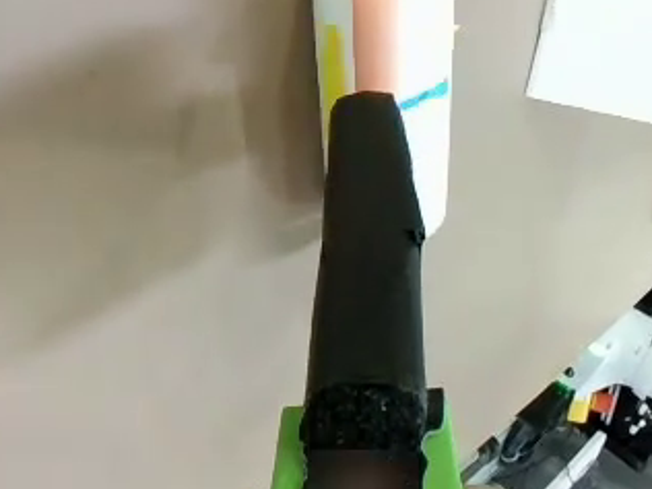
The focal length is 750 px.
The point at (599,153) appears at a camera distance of 52.8 cm.
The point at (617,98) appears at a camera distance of 38.2 cm.
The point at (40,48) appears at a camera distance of 17.9 cm.
